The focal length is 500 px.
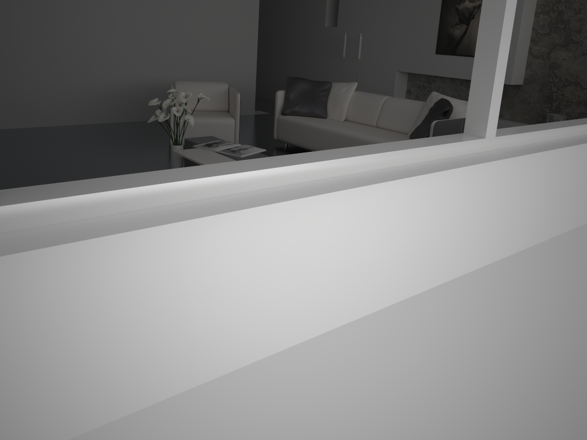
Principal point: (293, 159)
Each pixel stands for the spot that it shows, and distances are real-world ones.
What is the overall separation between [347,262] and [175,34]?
570cm

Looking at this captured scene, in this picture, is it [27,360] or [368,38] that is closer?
[27,360]

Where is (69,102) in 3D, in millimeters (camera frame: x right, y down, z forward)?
(-2889, -729, 6497)

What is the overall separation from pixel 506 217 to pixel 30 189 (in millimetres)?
2790

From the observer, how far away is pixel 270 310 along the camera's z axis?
2073mm

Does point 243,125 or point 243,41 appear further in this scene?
point 243,41

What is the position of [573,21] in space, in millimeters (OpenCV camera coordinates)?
(3272, -1613, 5897)

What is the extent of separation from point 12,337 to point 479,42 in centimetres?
204

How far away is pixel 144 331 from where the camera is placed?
5.66ft

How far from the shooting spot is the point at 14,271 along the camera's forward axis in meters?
1.42

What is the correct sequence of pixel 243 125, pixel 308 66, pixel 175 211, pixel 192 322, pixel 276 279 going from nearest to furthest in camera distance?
pixel 175 211
pixel 192 322
pixel 276 279
pixel 243 125
pixel 308 66

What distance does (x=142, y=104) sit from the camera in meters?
7.11

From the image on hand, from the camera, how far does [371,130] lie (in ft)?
17.5

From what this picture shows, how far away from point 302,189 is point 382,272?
1.15m

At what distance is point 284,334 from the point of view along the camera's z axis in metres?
2.15

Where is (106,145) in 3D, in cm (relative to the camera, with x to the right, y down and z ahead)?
(-208, -16, 562)

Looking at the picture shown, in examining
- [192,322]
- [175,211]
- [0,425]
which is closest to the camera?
[175,211]

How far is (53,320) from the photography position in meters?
1.52

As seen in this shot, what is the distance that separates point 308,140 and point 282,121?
49 centimetres

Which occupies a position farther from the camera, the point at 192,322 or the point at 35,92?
the point at 35,92

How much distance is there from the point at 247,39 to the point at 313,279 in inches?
247

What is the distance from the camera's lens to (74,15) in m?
6.30

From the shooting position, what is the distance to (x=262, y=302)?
2.04 metres
